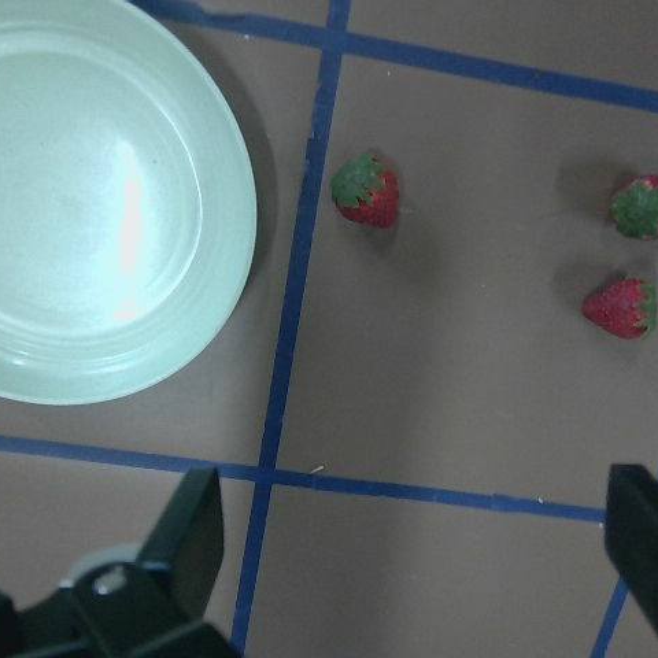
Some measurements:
Would the plate at (85, 184) get closer to the centre if the camera's view shifted right?
Options: yes | no
no
Suppose I mirror this picture across its vertical axis. Would the plate at (85, 184) then appear on the left or right?
Options: left | right
right
